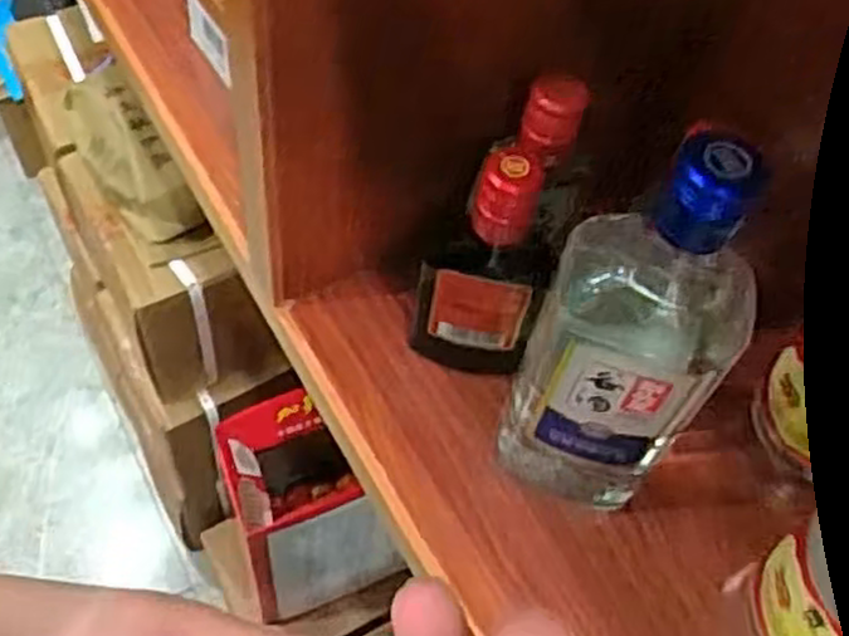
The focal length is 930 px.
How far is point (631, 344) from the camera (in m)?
0.34
